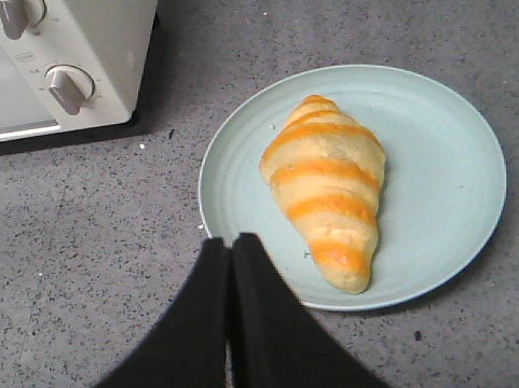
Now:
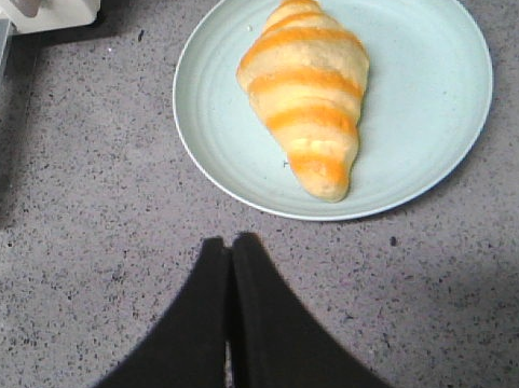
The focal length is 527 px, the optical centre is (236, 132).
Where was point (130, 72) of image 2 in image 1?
[159, 167]
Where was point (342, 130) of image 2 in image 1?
[361, 220]
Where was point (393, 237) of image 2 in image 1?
[417, 332]
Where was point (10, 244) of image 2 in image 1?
[34, 332]
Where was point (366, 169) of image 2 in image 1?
[387, 261]
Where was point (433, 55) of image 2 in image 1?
[448, 151]
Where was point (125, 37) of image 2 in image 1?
[157, 135]
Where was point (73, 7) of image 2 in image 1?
[112, 106]
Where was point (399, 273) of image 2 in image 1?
[425, 369]
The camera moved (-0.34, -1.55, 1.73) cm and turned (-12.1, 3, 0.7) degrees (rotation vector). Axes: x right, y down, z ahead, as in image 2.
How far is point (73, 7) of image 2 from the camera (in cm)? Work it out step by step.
In image 1: (112, 106)
Lens distortion: small
Without the rotation = (112, 106) rotated by (12.1, -3, -0.7) degrees = (77, -8)
Parallax in y = -8 - 7 = -15 px
Pixels from centre = -8 - 132 = -140 px
Depth = (focal length × move down - pixels from centre × move ahead) / parallax = (527 × (-1.55) - (-140) × 1.73) / (-15) = (-816.85 - (-242.2)) / (-15) = -574.65 / (-15) = 38.3 cm
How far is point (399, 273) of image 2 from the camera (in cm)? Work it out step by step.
In image 1: (425, 369)
Lens distortion: small
Without the rotation = (425, 369) rotated by (12.1, -3, -0.7) degrees = (385, 240)
Parallax in y = 240 - 273 = -33 px
Pixels from centre = 240 - 132 = 108 px
Depth = (focal length × move down - pixels from centre × move ahead) / parallax = (527 × (-1.55) - 108 × 1.73) / (-33) = (-816.85 - 186.84) / (-33) = -1003.69 / (-33) = 30.4 cm
